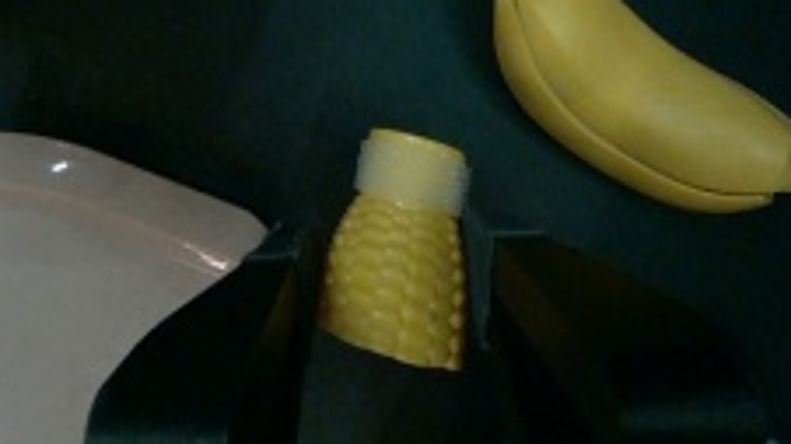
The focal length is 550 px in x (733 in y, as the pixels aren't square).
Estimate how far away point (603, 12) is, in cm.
13.6
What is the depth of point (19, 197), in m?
0.162
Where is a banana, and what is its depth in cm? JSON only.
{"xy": [642, 75], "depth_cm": 13.7}
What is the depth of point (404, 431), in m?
0.173
